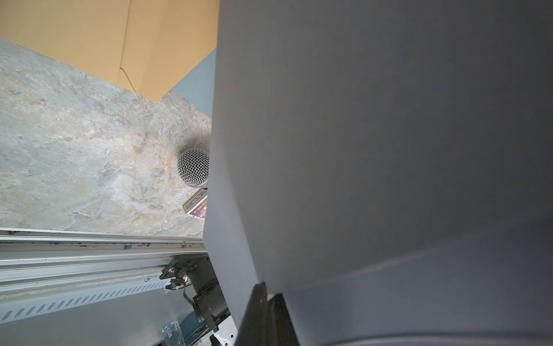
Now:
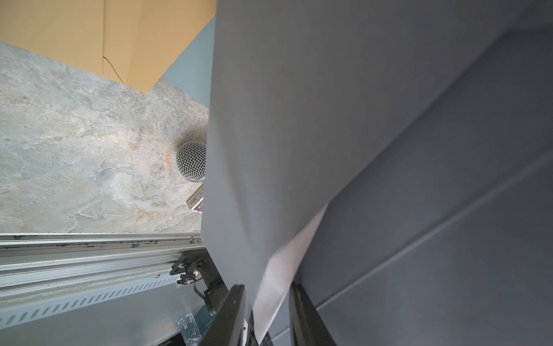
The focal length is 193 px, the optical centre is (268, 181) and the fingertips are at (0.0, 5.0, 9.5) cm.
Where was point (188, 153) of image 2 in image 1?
[190, 159]
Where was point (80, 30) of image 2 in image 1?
[102, 44]
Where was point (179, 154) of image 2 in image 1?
[181, 160]
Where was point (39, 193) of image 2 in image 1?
[42, 189]
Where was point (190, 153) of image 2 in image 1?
[192, 159]
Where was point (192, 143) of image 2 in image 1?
[194, 150]
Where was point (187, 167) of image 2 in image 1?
[188, 172]
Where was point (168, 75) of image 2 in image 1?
[177, 87]
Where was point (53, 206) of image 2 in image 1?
[53, 204]
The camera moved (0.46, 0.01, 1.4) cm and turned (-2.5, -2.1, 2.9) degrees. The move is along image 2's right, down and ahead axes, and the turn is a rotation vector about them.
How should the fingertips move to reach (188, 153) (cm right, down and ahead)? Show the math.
Match in image 1: (190, 159)
Lens distortion: small
Without the rotation = (190, 159) rotated by (2.5, 2.1, -2.9) degrees = (197, 155)
Parallax in x = 197 - 188 = 9 px, too small to triangulate
Depth: about 23.7 cm
Right of the camera = (x - centre x) * depth / focal length = (188 - 268) * 23.7 / 193 = -9.8 cm
Down from the camera = (y - centre y) * depth / focal length = (153 - 181) * 23.7 / 193 = -3.4 cm
From the fingertips = (right, down, depth) - fingertips = (-9.8, -3.4, 23.7) - (0.0, 5.0, 9.5) = (-9.8, -8.4, 14.2) cm
Between the fingers? no
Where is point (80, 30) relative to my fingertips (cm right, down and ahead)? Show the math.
Match in image 1: (102, 44)
Lens distortion: small
Without the rotation = (102, 44) rotated by (2.5, 2.1, -2.9) degrees = (102, 44)
Parallax in x = 102 - 80 = 22 px
Pixels from centre = 102 - 268 = -166 px
Depth = (focal length * move right - pixels from centre * move ahead) / parallax = (193 * 0.46 - (-166) * 1.4) / 22 = (88.78 - (-232.4)) / 22 = 321.18 / 22 = 14.6 cm
Right of the camera: about -14.2 cm
Down from the camera: about -10.8 cm
From the fingertips = (right, down, depth) - fingertips = (-14.2, -10.8, 14.6) - (0.0, 5.0, 9.5) = (-14.2, -15.8, 5.1) cm
Between the fingers? no
